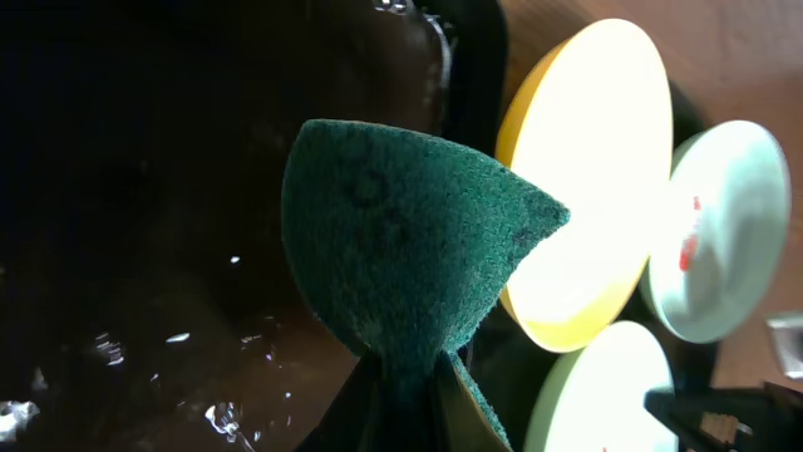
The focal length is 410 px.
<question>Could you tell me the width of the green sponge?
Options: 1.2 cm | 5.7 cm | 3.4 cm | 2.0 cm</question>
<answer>5.7 cm</answer>
